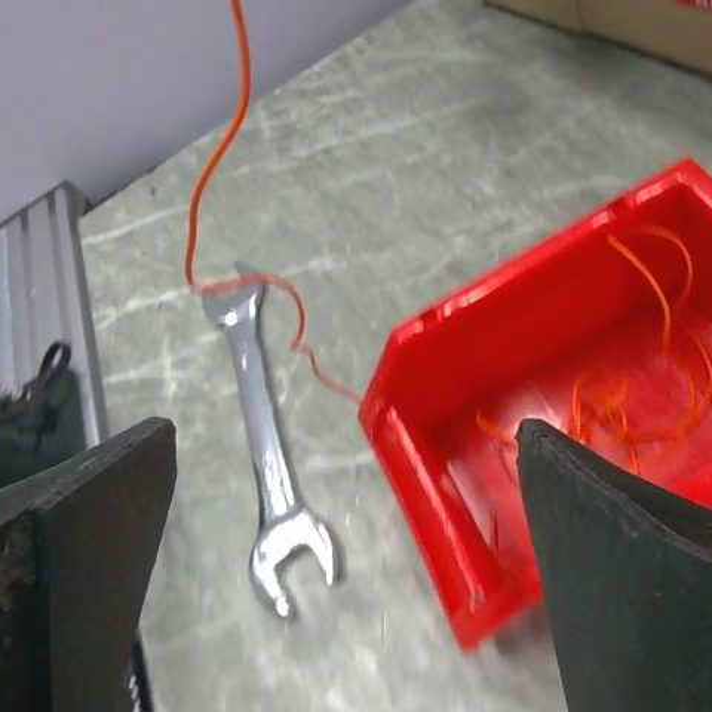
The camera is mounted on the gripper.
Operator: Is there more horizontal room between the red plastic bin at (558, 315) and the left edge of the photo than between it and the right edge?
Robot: yes
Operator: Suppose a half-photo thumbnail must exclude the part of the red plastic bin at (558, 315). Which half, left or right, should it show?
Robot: left
